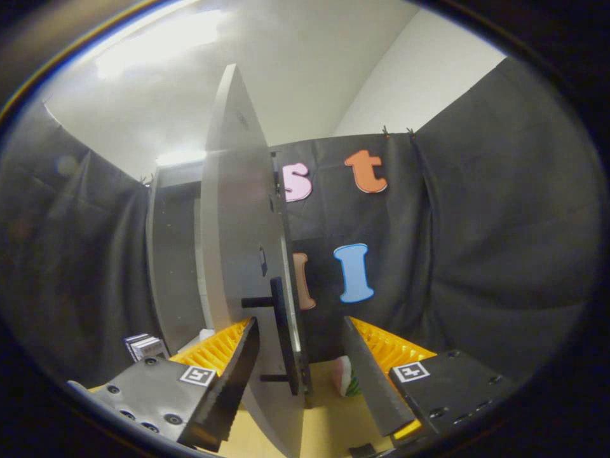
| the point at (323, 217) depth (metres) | 0.96 |
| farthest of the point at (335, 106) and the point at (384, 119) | point at (335, 106) |
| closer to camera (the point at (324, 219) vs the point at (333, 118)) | point at (324, 219) |
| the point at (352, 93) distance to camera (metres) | 1.58 |
